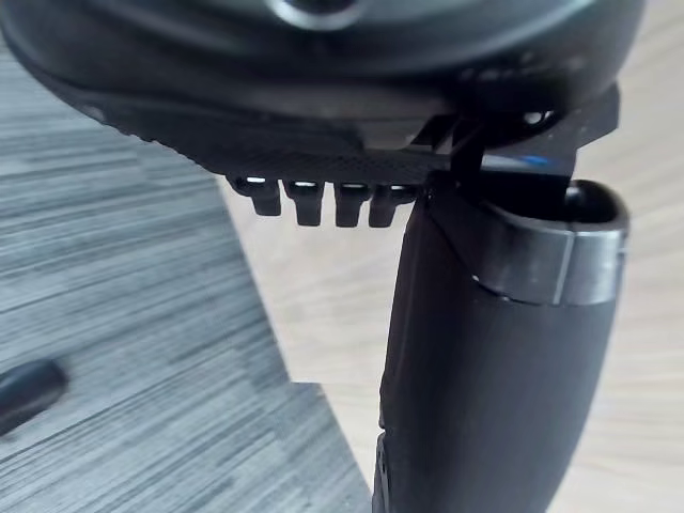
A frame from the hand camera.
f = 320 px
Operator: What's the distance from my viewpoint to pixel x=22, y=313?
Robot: Close to 44.3 cm.
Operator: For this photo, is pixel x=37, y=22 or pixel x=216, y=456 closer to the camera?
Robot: Pixel x=37, y=22, I think.
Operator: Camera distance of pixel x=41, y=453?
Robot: Its depth is about 41.7 cm.
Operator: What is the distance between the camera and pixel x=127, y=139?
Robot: It's about 57.3 cm away.
